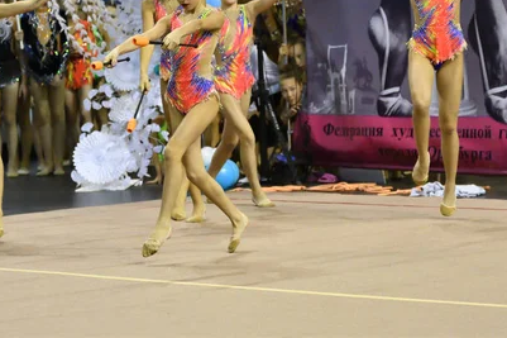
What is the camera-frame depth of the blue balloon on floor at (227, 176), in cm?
1458.6
